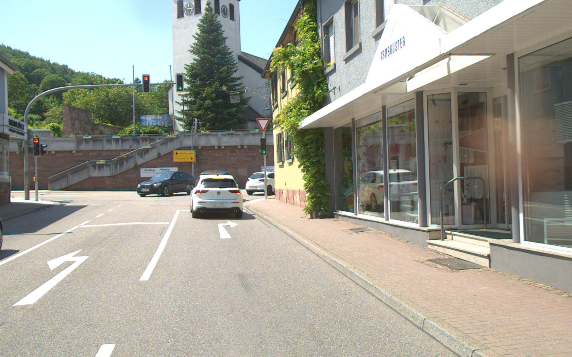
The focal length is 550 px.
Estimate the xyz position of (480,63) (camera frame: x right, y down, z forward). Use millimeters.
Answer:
(2827, -1594, 7956)

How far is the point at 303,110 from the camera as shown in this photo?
1607cm

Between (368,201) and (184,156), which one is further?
(184,156)

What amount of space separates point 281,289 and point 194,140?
4664 centimetres

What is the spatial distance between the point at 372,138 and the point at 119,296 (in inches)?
390

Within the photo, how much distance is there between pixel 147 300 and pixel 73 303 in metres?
0.86

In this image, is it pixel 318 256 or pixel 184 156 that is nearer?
pixel 318 256

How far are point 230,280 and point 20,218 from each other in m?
14.8

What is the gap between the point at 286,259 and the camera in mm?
9910

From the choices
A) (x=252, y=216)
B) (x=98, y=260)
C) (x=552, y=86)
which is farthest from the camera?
(x=252, y=216)

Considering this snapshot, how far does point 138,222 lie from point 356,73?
801cm

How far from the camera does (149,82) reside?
31.9 metres

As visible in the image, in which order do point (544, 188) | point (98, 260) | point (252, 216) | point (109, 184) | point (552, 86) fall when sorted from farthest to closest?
point (109, 184) → point (252, 216) → point (98, 260) → point (552, 86) → point (544, 188)

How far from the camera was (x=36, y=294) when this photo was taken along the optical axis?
7059 mm

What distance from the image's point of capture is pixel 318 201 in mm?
16273

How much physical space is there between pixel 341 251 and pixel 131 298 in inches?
172

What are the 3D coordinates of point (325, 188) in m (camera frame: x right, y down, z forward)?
(1.17, 0.28, 16.36)

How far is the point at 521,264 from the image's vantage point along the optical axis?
23.3ft

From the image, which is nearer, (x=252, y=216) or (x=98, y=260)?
(x=98, y=260)

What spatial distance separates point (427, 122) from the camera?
1017cm

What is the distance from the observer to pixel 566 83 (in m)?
7.75

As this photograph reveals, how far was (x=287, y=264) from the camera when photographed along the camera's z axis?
9.43 metres

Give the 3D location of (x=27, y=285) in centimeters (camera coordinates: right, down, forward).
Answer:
(-361, 143, 771)
